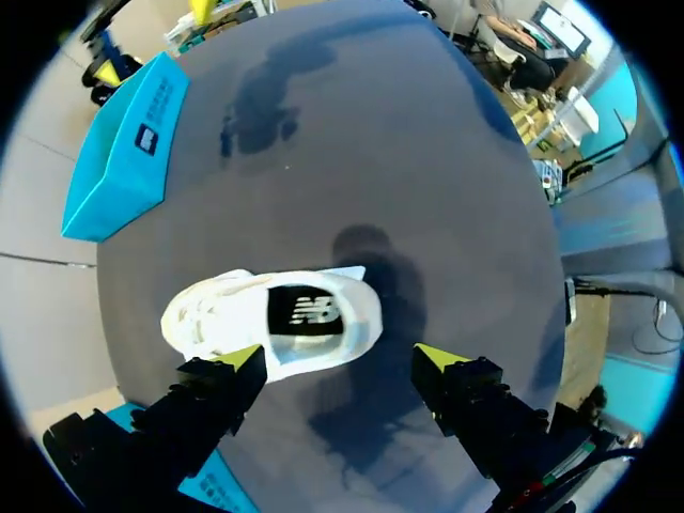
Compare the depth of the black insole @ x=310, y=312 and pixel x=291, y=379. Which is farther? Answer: pixel x=291, y=379
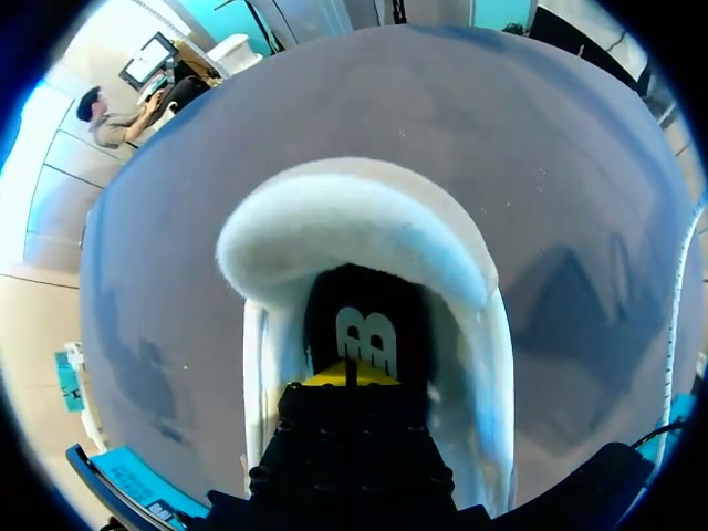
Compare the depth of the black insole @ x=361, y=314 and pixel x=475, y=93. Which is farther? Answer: pixel x=475, y=93
